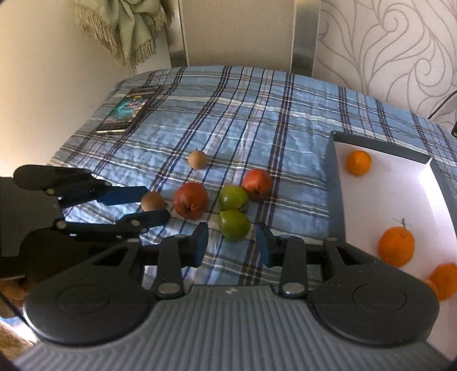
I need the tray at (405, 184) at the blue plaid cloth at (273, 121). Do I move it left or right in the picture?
left
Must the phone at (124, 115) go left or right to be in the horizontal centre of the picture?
right
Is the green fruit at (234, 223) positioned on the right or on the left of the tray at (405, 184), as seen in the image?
left
